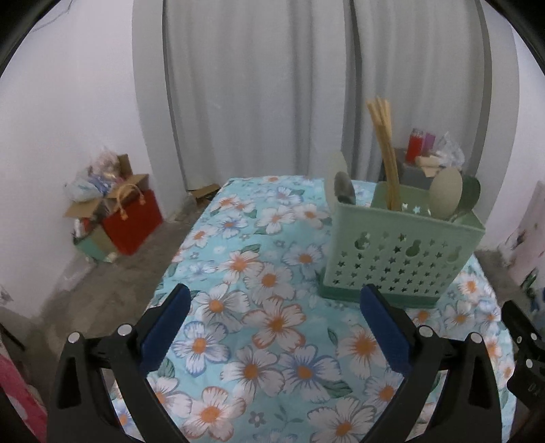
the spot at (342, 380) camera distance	16 cm
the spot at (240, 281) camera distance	25 cm
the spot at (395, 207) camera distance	19 cm
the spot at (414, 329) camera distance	6 cm
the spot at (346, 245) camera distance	19 cm
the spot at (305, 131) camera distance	104 cm
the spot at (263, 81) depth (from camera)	89 cm
